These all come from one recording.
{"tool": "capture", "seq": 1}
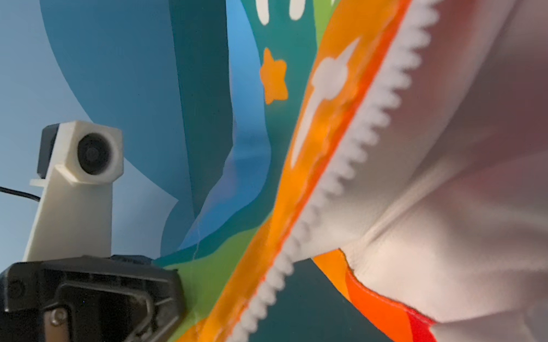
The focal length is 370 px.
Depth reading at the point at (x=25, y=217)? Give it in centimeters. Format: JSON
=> {"result_cm": 54.7}
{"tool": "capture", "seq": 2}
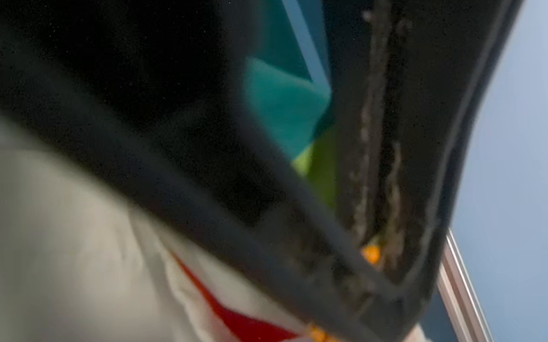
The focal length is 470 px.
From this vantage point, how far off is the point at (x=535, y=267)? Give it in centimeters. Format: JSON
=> {"result_cm": 43.0}
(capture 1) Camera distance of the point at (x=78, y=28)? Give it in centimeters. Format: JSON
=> {"result_cm": 56.2}
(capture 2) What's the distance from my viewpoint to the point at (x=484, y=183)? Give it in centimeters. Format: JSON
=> {"result_cm": 44.5}
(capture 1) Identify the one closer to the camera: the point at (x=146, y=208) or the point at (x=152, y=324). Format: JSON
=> {"result": "point at (x=152, y=324)"}
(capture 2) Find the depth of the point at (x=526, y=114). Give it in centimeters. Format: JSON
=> {"result_cm": 41.6}
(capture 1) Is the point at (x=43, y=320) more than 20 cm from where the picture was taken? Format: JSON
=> {"result": false}
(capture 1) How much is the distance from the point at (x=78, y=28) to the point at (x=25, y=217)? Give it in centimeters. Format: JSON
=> {"result_cm": 31.1}
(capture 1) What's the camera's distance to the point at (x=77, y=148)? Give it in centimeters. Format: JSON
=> {"result_cm": 17.5}
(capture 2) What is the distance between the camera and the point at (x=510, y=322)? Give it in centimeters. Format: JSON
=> {"result_cm": 44.8}
